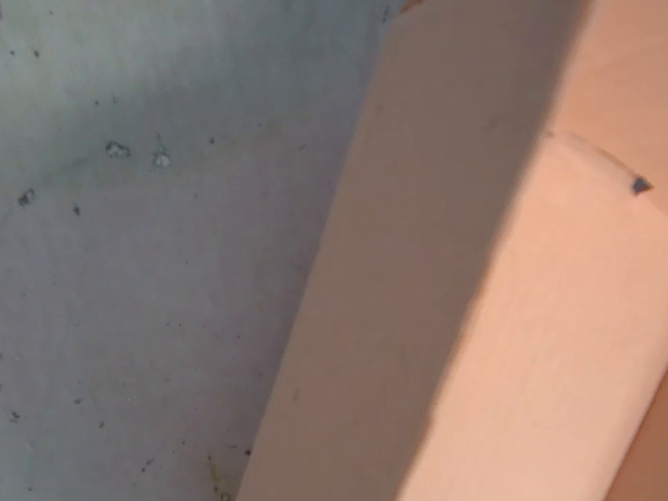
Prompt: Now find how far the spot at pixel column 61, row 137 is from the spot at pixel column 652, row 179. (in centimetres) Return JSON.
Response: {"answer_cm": 12.4}

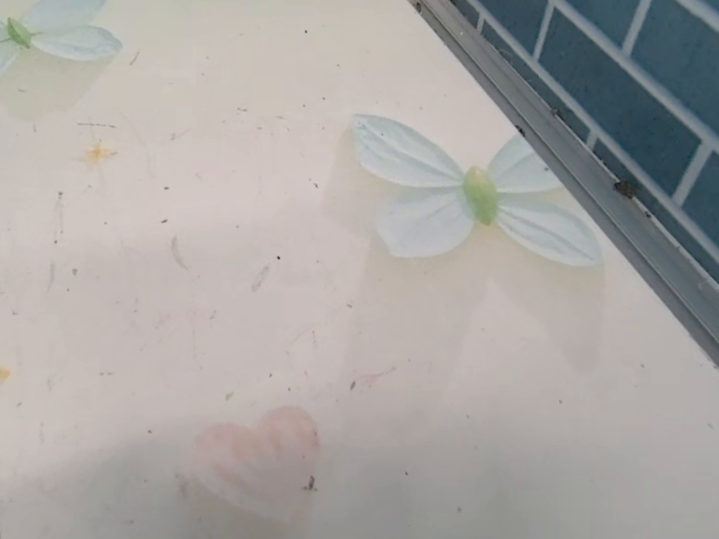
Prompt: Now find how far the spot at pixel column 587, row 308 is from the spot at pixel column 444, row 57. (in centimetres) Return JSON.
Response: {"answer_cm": 15.8}

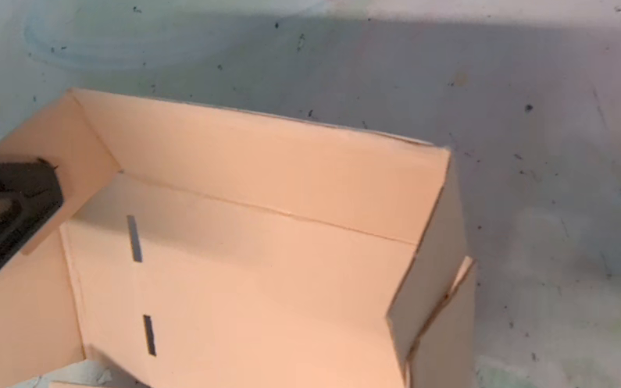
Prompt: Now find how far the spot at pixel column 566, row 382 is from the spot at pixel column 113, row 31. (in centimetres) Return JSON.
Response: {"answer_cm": 30.1}

